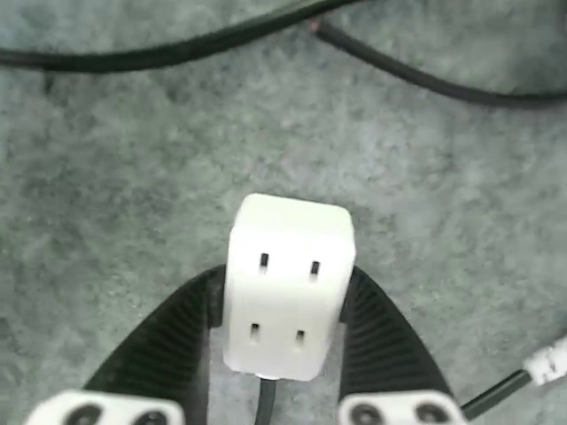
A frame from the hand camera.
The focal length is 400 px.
what depth is the white outlet socket at (289, 258) at
Measure in cm.
Answer:
The distance between the camera and the white outlet socket at (289, 258) comes out to 10.4 centimeters.
What's the spatial distance between point (17, 161) and the white outlet socket at (289, 258) in cm?
Answer:
The vector from point (17, 161) to the white outlet socket at (289, 258) has a length of 8.2 centimeters.
Guess how far point (284, 286) is from the lens. Measure in cm.
Answer:
The picture puts point (284, 286) at a depth of 10.8 centimeters.
Does the gap between the lens and point (346, 197) exceed 20 centimeters?
Answer:
No.
